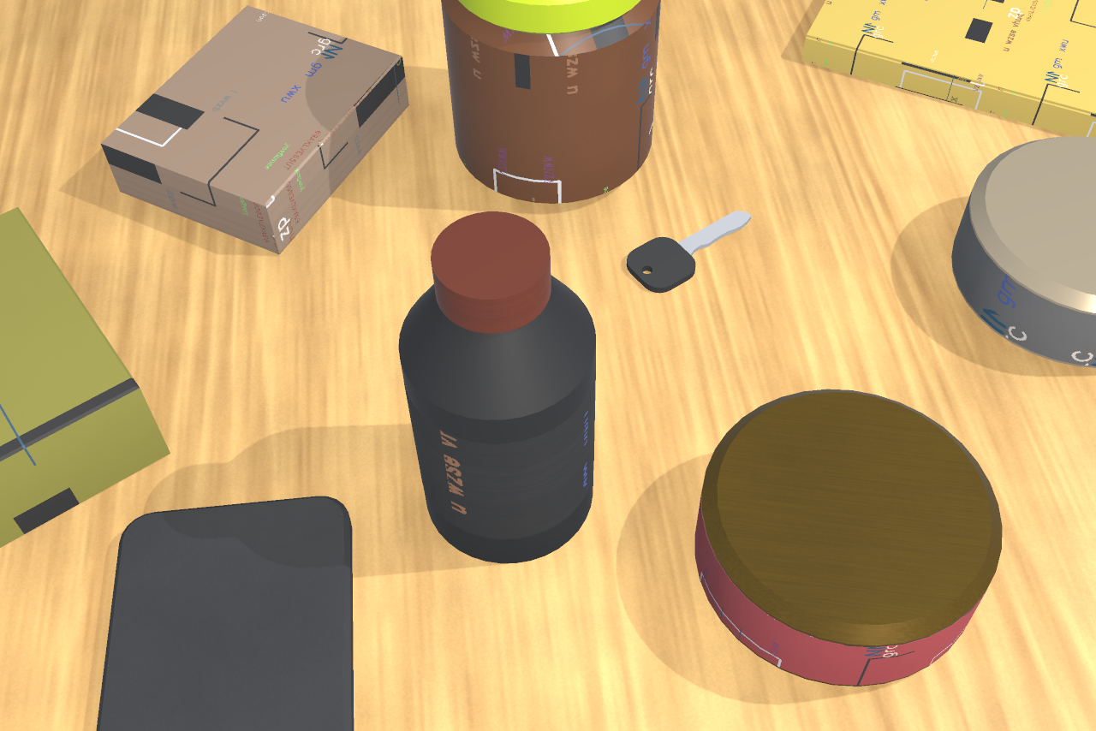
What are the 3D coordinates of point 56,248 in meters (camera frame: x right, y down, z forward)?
(-0.185, -0.044, 0.466)

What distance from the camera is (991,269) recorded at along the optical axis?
41.6 centimetres

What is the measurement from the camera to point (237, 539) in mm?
379

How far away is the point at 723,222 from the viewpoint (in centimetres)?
46.5

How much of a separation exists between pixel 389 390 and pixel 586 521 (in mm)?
84

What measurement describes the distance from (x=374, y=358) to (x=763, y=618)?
0.548 ft

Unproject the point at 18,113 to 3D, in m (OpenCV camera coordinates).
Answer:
(-0.220, -0.105, 0.514)

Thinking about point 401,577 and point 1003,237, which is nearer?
point 401,577

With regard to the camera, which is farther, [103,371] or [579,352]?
[103,371]

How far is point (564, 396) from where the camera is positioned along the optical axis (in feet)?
1.064

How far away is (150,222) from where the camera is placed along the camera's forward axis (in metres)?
0.474

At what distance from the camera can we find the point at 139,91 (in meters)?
0.521

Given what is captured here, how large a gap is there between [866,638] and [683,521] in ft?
0.252

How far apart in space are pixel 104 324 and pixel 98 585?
106 millimetres

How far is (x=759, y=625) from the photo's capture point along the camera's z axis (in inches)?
13.54

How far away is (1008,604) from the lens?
37.0 cm

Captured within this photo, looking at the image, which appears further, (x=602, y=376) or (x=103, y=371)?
(x=602, y=376)
